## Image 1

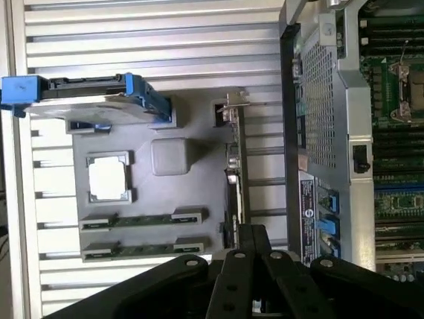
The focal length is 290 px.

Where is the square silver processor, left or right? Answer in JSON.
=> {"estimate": "left"}
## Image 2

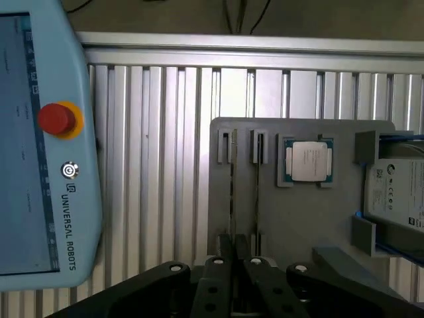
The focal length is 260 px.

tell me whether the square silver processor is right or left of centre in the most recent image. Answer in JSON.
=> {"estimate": "right"}
